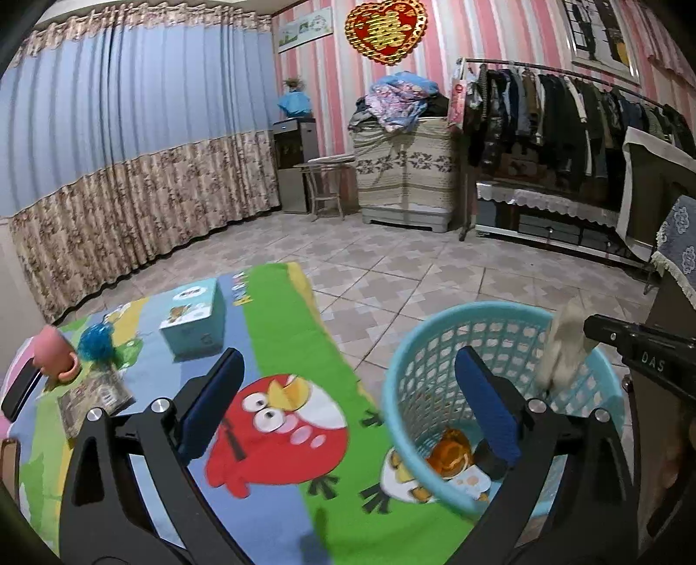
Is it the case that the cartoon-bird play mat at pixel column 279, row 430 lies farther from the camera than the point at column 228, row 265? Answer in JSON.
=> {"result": false}
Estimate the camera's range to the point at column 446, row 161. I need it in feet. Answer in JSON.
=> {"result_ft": 5.6}
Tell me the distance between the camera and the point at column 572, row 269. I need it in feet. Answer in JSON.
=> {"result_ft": 4.2}
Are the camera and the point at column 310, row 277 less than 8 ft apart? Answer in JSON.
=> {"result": true}
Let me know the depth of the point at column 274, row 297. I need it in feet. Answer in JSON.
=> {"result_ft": 1.3}
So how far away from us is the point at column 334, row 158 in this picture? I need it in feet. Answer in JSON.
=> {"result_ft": 7.2}
